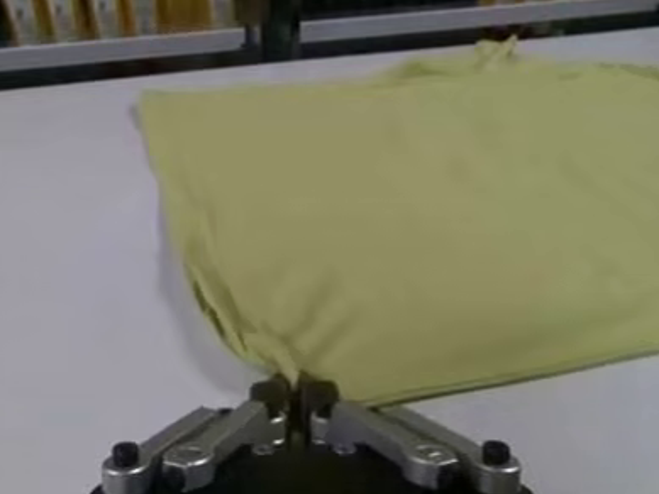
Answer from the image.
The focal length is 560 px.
Comparing pixel (541, 29) with pixel (326, 21), the nearer to the camera is pixel (326, 21).
Pixel (55, 219) appears at a camera distance of 0.347 m.
Between pixel (263, 104) and pixel (541, 29), the distance is 1.241 m.
A string stretched from pixel (205, 48) to pixel (55, 219) would measure 0.816 m.
From where the picture was taken, pixel (361, 154) is about 0.438 m away.
The distance between the camera and pixel (263, 104) comes out to 0.514 m.
Comparing pixel (205, 48) and pixel (405, 210), the smaller distance from the camera belongs to pixel (405, 210).
